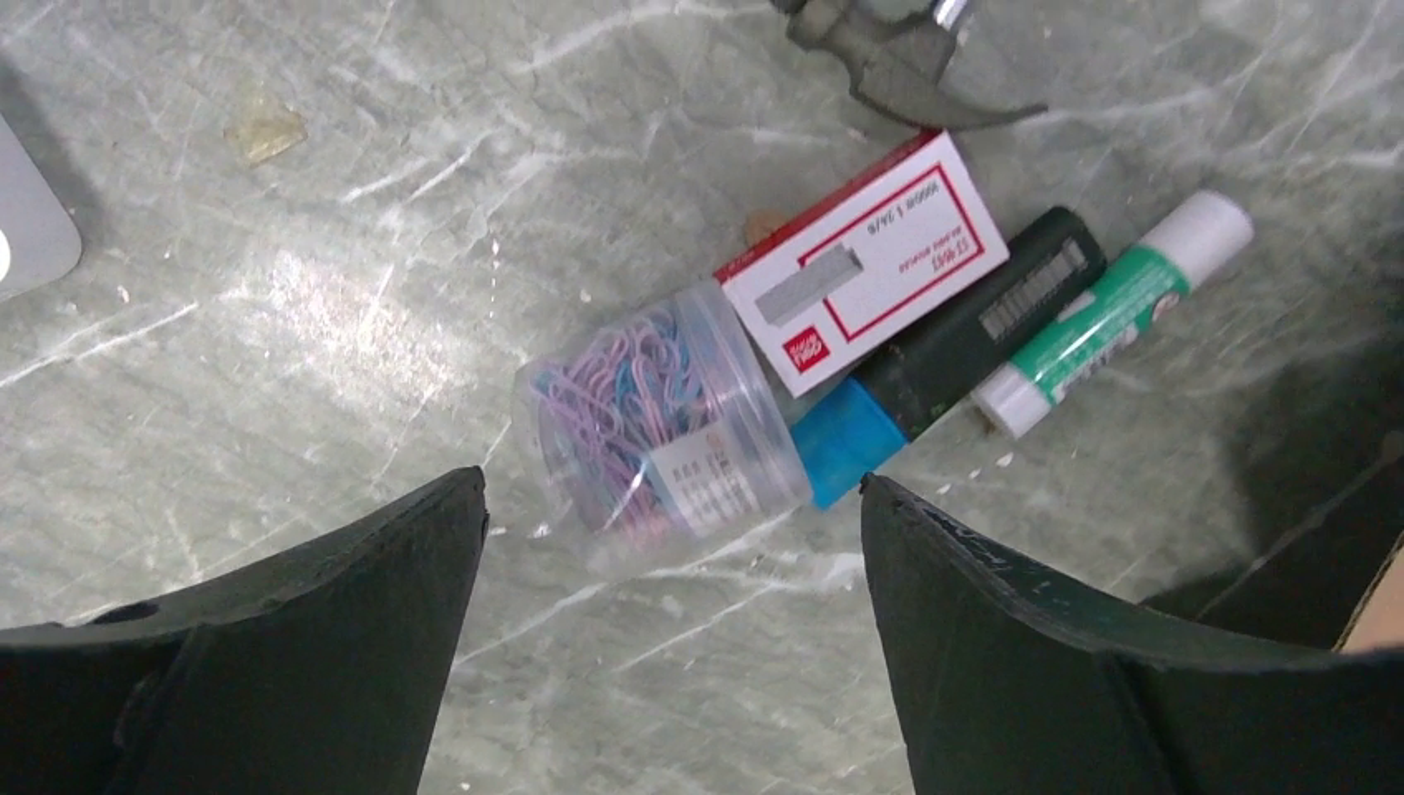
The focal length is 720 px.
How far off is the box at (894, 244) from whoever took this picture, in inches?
About 7 in

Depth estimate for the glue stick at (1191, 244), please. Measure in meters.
About 0.19 m

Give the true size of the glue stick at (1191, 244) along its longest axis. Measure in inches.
About 3 in

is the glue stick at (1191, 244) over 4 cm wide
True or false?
False

